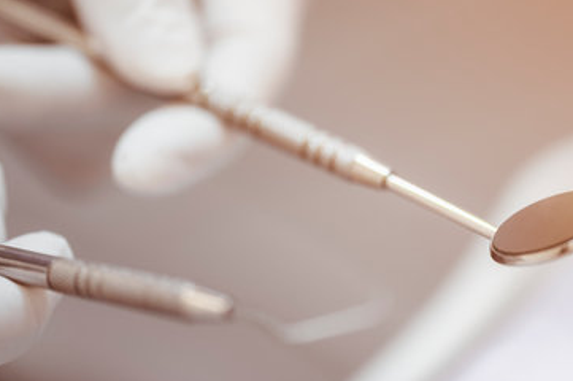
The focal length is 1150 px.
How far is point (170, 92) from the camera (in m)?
0.27
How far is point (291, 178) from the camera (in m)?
0.34
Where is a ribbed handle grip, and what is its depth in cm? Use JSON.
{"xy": [300, 140], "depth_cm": 22.9}
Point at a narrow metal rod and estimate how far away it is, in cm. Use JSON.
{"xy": [438, 205], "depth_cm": 20.8}
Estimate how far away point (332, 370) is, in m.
0.34
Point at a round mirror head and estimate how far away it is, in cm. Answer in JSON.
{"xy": [554, 227], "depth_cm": 19.1}
